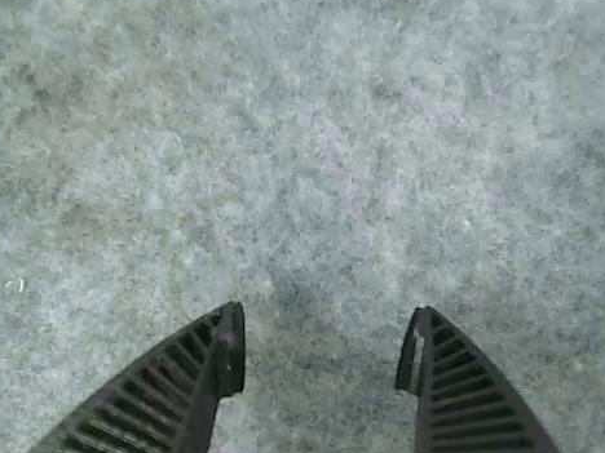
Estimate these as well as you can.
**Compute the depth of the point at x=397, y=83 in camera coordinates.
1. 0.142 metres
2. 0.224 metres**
1

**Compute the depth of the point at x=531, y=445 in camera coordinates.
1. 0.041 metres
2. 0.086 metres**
2

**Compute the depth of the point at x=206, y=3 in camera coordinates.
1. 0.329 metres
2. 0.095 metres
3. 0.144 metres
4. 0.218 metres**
3

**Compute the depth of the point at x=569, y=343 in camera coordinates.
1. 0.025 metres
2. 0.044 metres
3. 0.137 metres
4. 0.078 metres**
3

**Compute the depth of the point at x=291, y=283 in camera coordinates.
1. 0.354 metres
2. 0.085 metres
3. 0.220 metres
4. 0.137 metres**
4

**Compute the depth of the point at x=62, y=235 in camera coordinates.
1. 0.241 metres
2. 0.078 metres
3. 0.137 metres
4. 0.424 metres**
3

